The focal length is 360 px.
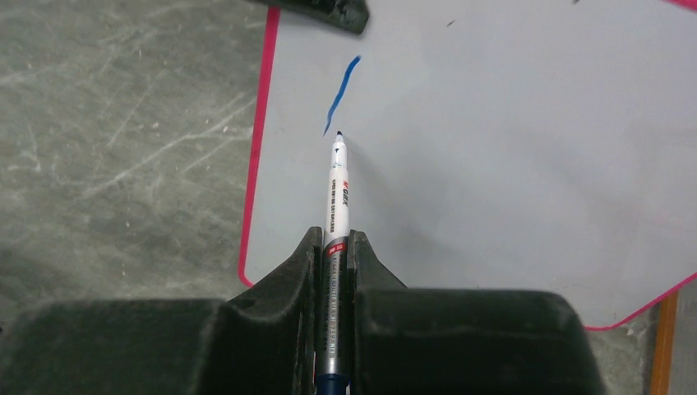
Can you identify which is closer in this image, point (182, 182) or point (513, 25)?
point (513, 25)

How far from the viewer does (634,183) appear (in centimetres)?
25.9

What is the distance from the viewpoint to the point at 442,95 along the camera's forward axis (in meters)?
0.208

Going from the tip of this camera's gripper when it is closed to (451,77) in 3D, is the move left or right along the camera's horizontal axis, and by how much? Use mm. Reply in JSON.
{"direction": "right", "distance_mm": 60}

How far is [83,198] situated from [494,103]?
35.9 cm

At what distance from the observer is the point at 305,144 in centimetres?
22.7

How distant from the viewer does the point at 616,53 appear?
7.68 inches

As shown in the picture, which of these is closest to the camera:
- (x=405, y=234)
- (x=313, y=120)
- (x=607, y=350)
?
(x=313, y=120)

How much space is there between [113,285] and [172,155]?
0.131 metres

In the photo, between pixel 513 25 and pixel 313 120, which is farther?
pixel 313 120

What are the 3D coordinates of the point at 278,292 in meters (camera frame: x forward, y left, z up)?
(0.086, 0.018, -0.023)

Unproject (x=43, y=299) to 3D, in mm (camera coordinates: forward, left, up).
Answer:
(301, 267, -88)

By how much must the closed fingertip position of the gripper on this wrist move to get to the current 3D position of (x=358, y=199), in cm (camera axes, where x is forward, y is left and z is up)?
(10.9, -0.8, 1.6)

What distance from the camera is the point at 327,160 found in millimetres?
236

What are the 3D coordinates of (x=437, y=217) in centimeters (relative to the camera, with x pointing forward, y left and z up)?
(27.3, -6.3, -1.7)

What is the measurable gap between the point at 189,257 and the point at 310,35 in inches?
9.78

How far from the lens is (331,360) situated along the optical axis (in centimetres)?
9.9

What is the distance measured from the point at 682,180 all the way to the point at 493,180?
0.466 ft

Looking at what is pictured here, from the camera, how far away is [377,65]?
0.195 m

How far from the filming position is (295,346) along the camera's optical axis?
71mm

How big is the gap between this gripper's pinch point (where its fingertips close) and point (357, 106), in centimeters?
9.5

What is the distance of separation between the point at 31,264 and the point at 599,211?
1.558ft

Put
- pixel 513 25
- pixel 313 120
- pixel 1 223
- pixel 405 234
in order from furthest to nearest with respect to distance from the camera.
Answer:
pixel 1 223, pixel 405 234, pixel 313 120, pixel 513 25

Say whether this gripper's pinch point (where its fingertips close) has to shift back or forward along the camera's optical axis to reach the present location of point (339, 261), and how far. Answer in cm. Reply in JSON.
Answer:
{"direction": "back", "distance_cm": 2.2}

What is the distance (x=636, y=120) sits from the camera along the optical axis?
8.81 inches

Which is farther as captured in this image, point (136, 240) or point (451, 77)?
point (136, 240)

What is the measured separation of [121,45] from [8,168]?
0.157 meters
